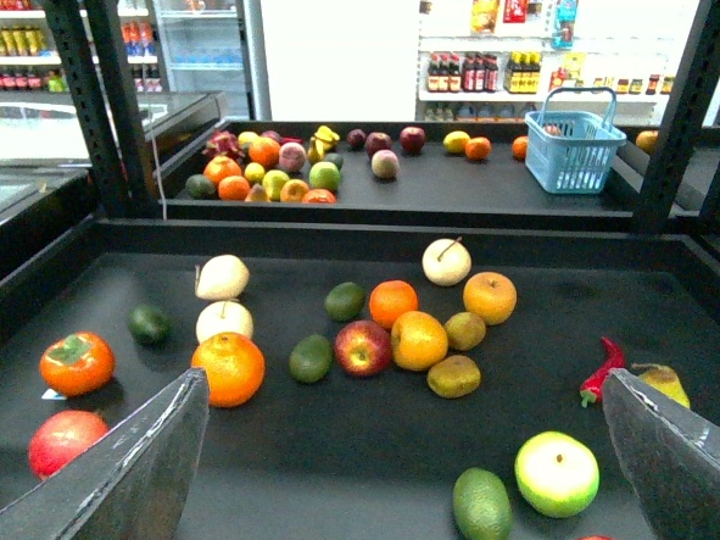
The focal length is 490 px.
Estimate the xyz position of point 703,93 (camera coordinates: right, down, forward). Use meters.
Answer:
(0.585, -0.301, 0.820)

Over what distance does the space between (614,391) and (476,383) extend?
586 millimetres

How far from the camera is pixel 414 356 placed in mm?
680

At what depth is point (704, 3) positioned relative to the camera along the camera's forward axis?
2.495 ft

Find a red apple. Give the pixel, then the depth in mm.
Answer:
(362, 349), 687 mm

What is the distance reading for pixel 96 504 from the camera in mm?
65

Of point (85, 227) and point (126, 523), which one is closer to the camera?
point (126, 523)

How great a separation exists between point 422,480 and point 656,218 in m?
0.745

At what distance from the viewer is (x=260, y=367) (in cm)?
64.7

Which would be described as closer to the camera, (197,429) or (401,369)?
(197,429)

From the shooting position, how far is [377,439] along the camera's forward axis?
60.5 cm

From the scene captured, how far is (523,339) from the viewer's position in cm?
77.3

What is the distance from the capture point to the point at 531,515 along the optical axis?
502 mm

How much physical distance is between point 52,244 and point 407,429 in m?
0.758

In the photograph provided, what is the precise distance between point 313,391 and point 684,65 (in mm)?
814

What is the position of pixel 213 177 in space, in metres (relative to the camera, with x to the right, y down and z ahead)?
(-0.380, -0.241, 1.266)

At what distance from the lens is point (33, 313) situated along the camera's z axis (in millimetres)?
841

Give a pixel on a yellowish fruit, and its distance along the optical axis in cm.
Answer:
(419, 338), 68.4 cm

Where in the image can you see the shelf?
[339, 479]

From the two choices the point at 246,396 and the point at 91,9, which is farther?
the point at 91,9
